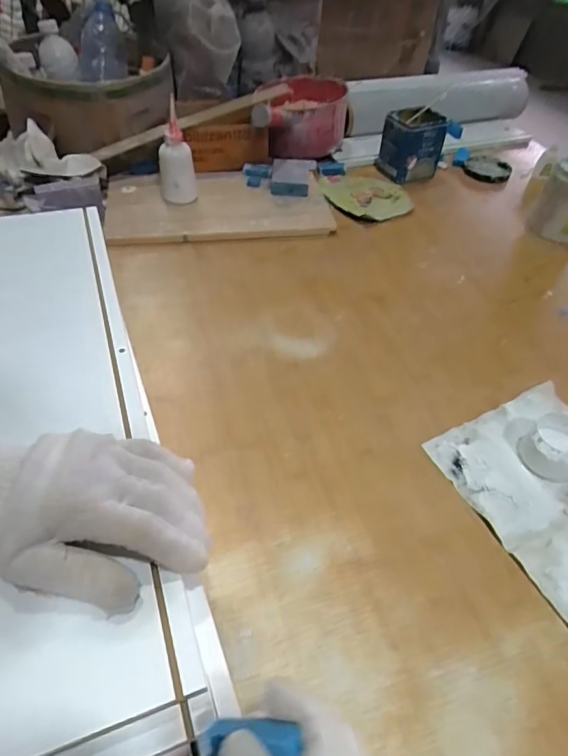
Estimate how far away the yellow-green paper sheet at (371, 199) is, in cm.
92.5
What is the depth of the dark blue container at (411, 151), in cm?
97.6
